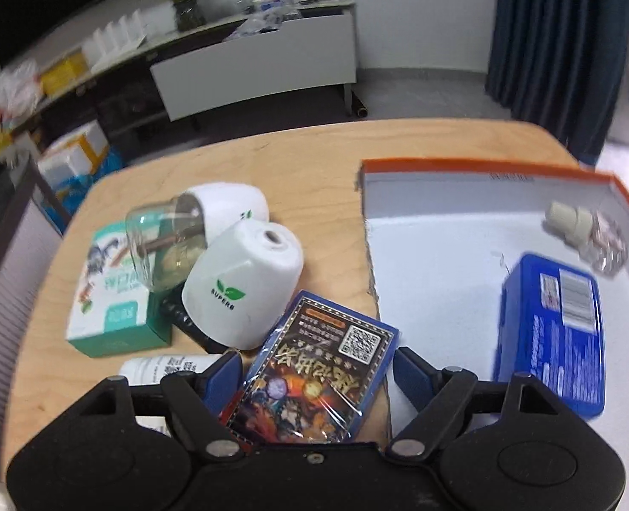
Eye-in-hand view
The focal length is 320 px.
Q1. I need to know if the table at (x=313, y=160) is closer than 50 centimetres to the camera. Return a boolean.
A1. true

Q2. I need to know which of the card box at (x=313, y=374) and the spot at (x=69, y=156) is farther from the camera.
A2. the spot at (x=69, y=156)

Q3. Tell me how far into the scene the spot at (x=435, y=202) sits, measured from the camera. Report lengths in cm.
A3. 20.1 centimetres

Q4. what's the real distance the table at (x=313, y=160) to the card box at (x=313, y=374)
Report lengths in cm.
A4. 19.7 centimetres

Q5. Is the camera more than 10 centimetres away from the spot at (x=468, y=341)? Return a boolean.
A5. true

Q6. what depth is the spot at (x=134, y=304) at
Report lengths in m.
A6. 0.158 metres

